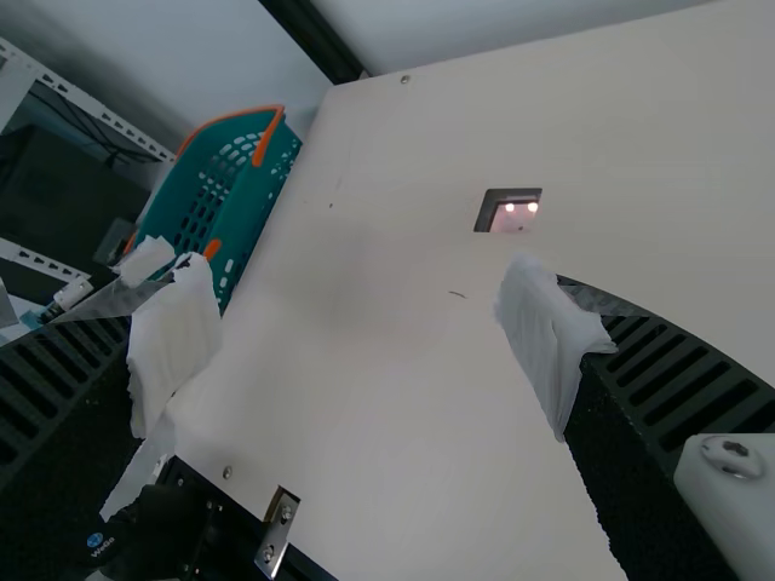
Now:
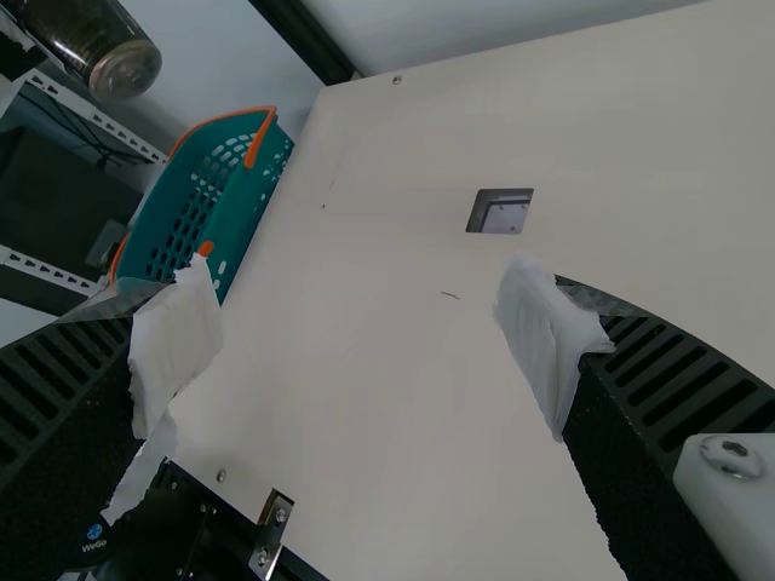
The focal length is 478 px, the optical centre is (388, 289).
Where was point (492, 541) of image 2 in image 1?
[497, 541]
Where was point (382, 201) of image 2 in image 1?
[389, 200]
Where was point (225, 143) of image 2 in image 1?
[233, 142]
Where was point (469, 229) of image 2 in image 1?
[476, 229]
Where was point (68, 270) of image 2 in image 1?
[76, 267]
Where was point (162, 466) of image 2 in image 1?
[169, 462]
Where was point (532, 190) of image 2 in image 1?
[540, 190]
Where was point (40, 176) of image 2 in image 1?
[49, 173]
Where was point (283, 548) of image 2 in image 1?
[289, 546]
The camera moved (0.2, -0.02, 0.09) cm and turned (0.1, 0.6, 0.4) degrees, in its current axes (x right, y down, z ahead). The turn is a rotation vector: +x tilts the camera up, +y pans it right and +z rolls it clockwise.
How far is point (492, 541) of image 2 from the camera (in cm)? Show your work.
In image 1: (497, 541)
Lens distortion: small
Corrected for the turn = (497, 541) rotated by (-0.1, -0.6, -0.4) degrees = (494, 541)
Parallax in x = 494 - 492 = 2 px, too small to triangulate
Depth by eye ≈ 35.8 cm
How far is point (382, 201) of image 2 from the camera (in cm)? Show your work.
In image 1: (389, 200)
Lens distortion: small
Corrected for the turn = (389, 200) rotated by (-0.1, -0.6, -0.4) degrees = (383, 201)
Parallax in x = 383 - 382 = 1 px, too small to triangulate
Depth by eye ≈ 57.8 cm
